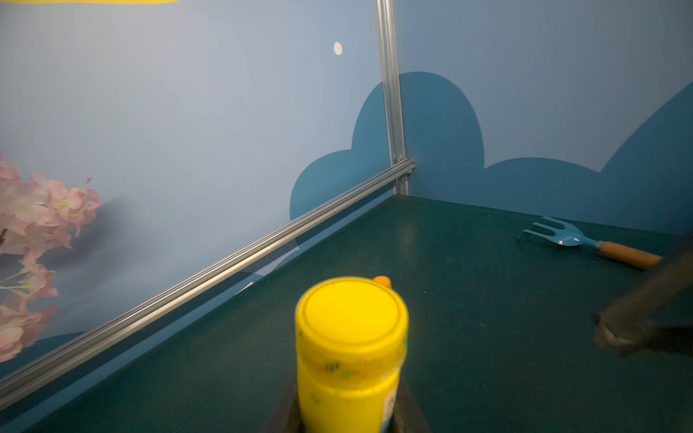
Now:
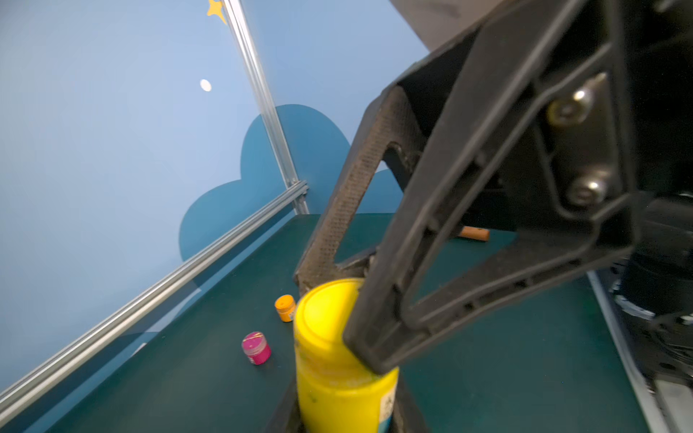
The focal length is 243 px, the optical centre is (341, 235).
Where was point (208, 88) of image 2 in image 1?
[339, 51]
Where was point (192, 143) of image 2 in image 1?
[316, 108]
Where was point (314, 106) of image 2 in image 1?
[445, 74]
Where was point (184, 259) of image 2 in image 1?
[292, 218]
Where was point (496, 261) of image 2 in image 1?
moved
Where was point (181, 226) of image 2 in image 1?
[294, 186]
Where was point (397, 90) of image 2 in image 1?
moved
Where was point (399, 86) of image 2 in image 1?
moved
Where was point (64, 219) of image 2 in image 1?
[214, 164]
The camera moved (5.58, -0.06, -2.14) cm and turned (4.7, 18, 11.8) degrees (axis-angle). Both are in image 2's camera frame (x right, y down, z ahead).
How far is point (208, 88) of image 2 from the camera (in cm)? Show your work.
Same point in image 1: (339, 51)
Lens distortion: small, but non-square pixels can throw off triangulation
Depth ~ 56.7 cm
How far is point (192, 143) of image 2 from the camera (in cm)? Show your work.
Same point in image 1: (316, 108)
Lens distortion: small, but non-square pixels can throw off triangulation
Depth ~ 54.5 cm
